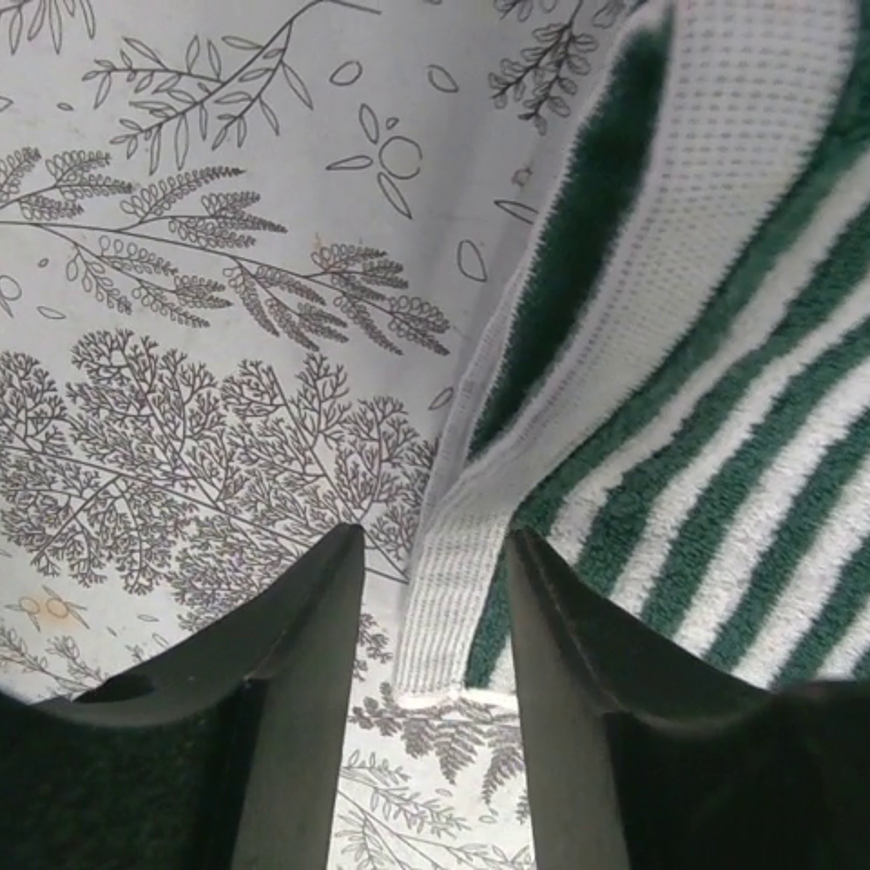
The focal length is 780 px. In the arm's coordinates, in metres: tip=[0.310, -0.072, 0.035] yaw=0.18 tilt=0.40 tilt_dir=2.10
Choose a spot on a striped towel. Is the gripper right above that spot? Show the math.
Striped towel: at (831, 408)
Going straight down, the gripper lands at: (446, 498)
Offset right in the picture ~ 0.068 m
Offset up in the picture ~ 0.029 m
Picture right, in the arm's axes = (cos(yaw), sin(yaw)) = (cos(0.18), sin(0.18)) = (0.984, 0.179)
Picture up, in the arm's axes = (-sin(yaw), cos(yaw)) = (-0.179, 0.984)
Move = offset right * picture right + offset up * picture up = 0.068 * (0.984, 0.179) + 0.029 * (-0.179, 0.984) = (0.062, 0.041) m
Goal = tip + move = (0.310, -0.072) + (0.062, 0.041) = (0.372, -0.031) m
Length of the move = sqrt(0.062**2 + 0.041**2) = 0.074 m
Lined up (within 0.02 m)? 0.074 >= 0.02, so no
